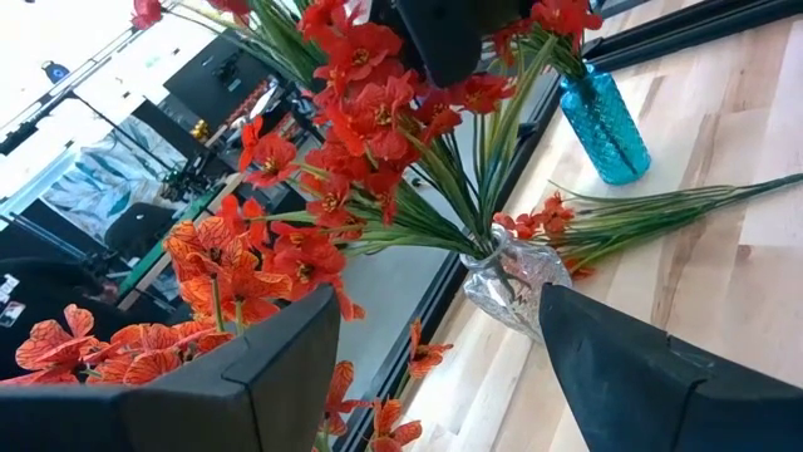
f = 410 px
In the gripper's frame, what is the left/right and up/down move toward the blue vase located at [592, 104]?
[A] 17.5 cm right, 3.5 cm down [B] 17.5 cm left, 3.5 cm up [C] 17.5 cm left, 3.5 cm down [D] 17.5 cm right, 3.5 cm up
D
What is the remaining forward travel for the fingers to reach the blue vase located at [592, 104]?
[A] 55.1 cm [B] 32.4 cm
B
